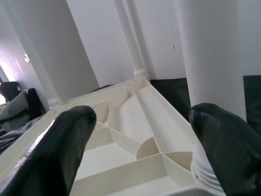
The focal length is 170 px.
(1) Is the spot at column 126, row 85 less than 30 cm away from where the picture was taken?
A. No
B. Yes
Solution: A
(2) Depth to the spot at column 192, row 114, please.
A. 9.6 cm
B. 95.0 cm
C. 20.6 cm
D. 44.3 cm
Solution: A
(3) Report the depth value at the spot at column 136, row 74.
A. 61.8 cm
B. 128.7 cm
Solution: A
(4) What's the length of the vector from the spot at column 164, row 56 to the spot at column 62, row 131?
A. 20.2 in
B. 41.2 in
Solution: A
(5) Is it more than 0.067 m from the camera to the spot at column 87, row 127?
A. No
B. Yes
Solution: B
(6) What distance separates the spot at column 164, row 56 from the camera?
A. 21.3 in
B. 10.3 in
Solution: A
